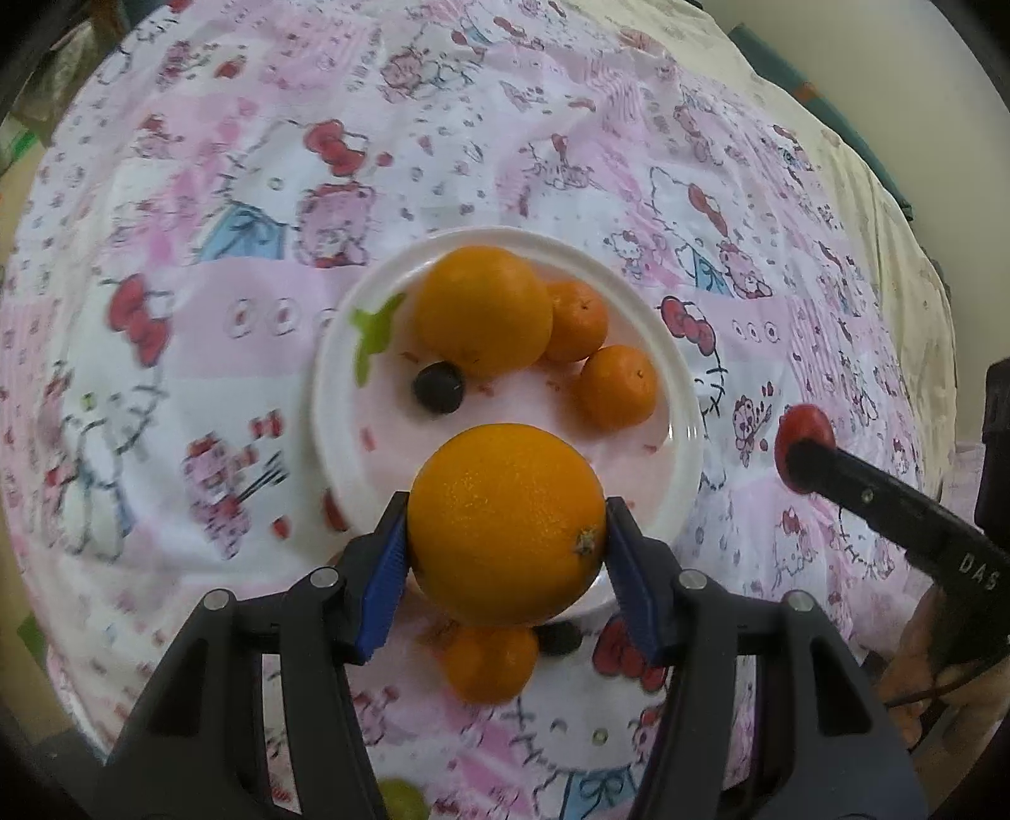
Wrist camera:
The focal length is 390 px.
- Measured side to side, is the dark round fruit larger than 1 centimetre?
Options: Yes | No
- Yes
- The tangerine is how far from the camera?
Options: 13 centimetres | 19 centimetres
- 13 centimetres
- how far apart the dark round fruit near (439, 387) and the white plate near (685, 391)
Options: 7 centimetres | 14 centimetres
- 14 centimetres
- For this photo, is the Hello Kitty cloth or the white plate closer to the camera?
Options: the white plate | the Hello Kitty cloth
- the Hello Kitty cloth
